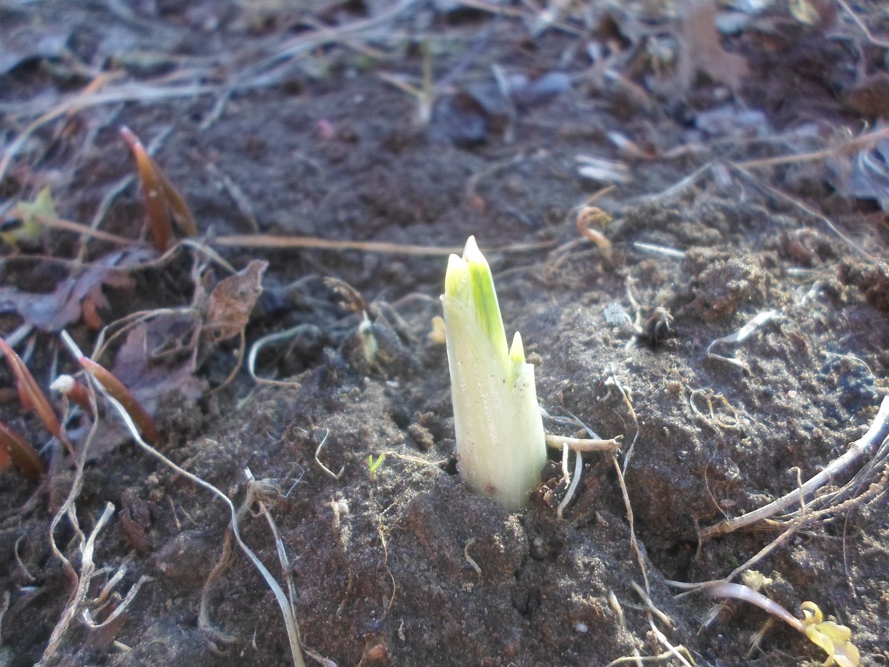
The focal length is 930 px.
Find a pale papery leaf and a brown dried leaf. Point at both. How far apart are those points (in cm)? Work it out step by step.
Pale papery leaf: at (235, 300), depth ≈ 26.1 cm
Brown dried leaf: at (152, 369), depth ≈ 26.3 cm
Gap in the image plane ≈ 3.1 cm
Depth gap = 26.3 - 26.1 = 0.2 cm
Total distance = sqrt(gap in the image plane^2 + depth gap^2) = sqrt(3.1^2 + 0.2^2) = 3.1 cm
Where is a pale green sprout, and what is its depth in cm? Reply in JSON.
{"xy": [490, 386], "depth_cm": 20.3}
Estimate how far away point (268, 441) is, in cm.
23.6
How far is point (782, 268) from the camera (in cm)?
25.5
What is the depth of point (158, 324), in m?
0.27
